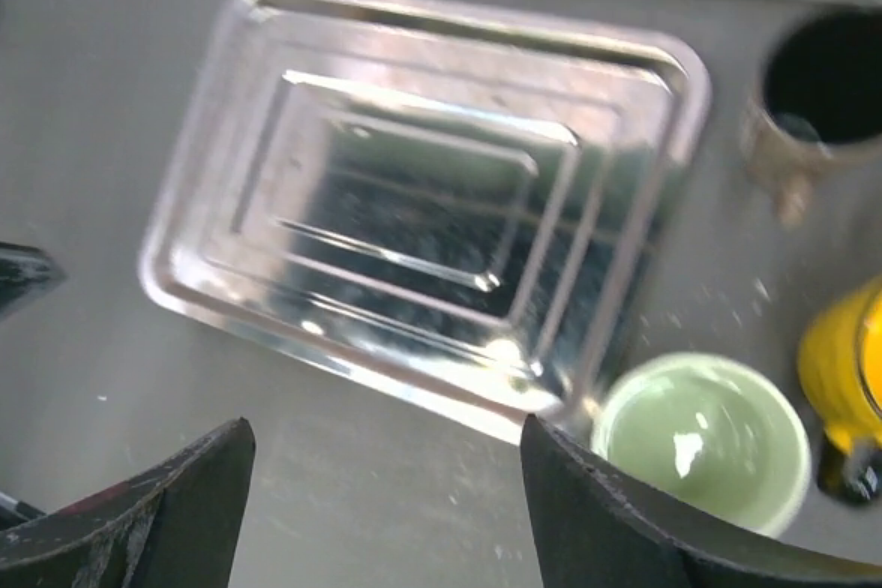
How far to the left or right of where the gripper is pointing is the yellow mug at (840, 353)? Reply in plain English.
From here, 20.1cm right.
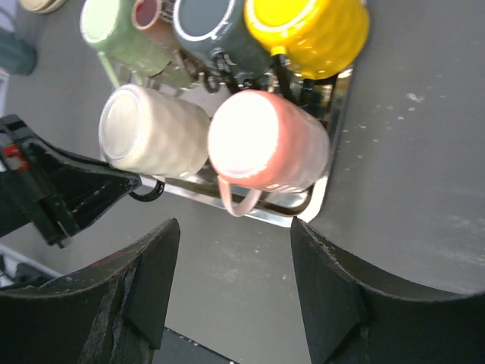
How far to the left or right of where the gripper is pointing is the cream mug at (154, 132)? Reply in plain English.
From here, 7.5cm left.
